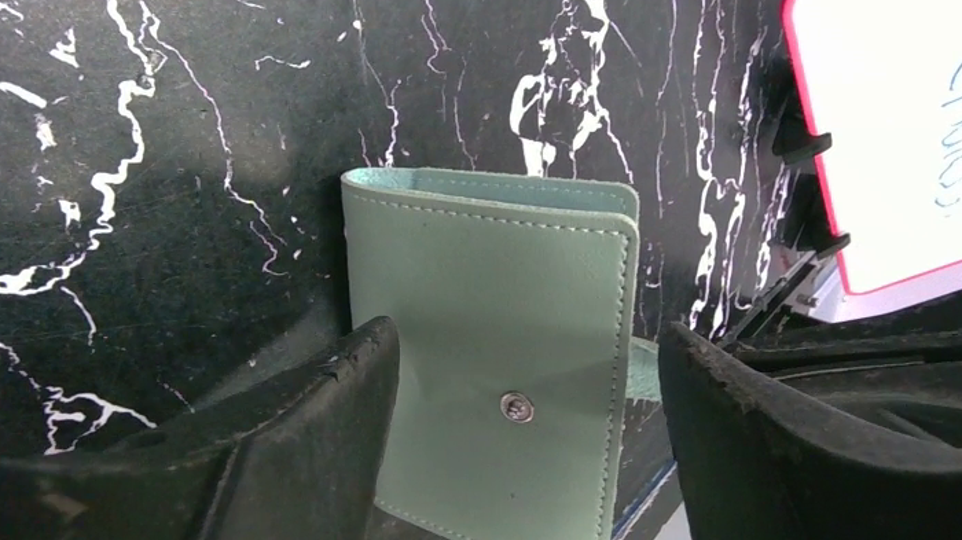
Q1. How far forward is the whiteboard at x=955, y=15, measured from the fingertips along where the gripper points?
A1. 21.9 cm or so.

Q2. The card holder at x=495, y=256 within 4 cm of the fingers' ends?
A2. Yes

Q3. The whiteboard at x=955, y=15, left or right of the fingertips, and how much?
A3. Maybe 22.9 cm to the right.

